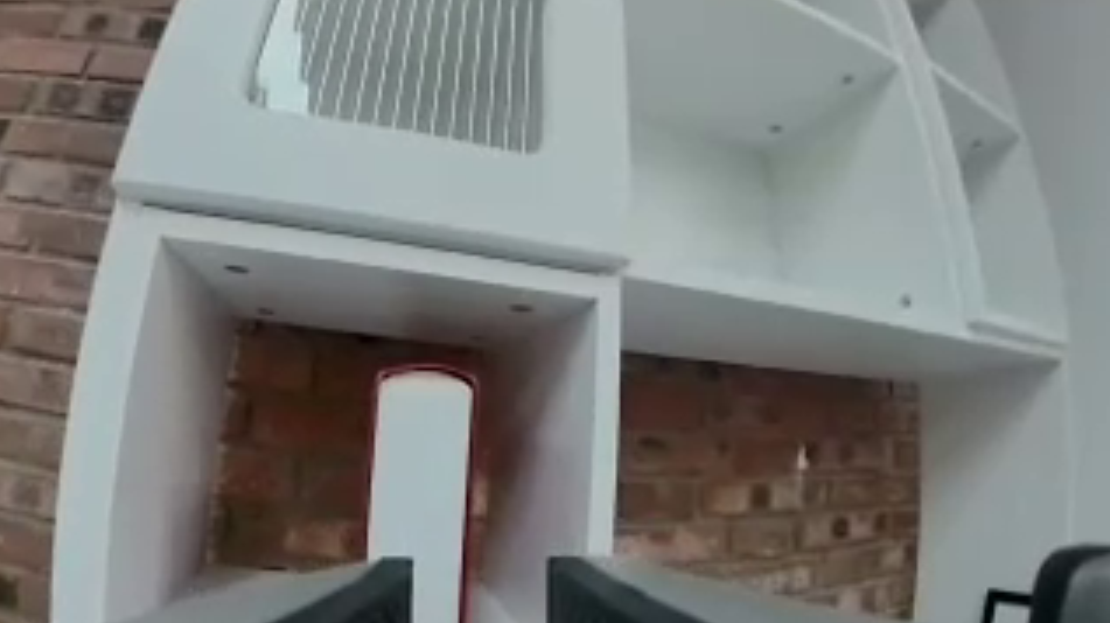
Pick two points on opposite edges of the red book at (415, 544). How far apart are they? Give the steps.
Actual size ≈ 4.7 cm
Edge pixels: (369, 542), (467, 547)
Size in pixels = √((467 − 369)² + (547 − 542)²) = 98 px
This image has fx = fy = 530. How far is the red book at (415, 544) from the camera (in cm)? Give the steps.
Depth = focal length × actual size / size in pixels = 530 × 4.7 / 98 = 25.4 cm
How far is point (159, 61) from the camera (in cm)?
26.5
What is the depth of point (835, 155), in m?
0.578
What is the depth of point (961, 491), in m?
0.589
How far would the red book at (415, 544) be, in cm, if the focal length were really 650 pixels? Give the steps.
Depth = focal length × actual size / size in pixels = 650 × 4.7 / 98 = 31.2 cm
